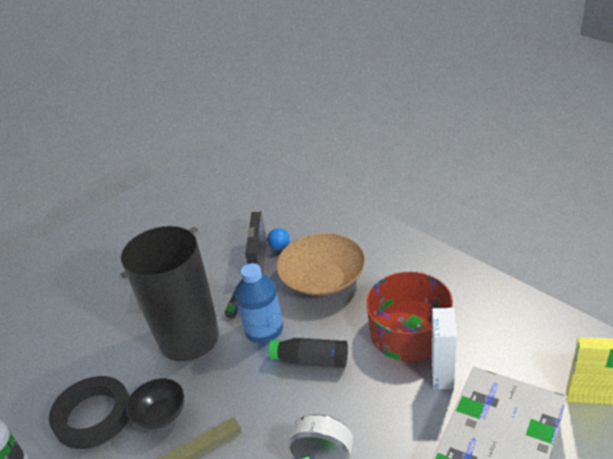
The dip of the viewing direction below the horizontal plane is 39 degrees.
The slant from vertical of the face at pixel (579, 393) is 0 degrees.
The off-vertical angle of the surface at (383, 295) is 2 degrees.
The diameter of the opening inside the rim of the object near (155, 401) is 3.1in.
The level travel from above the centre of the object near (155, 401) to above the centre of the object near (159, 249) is 6.0in.
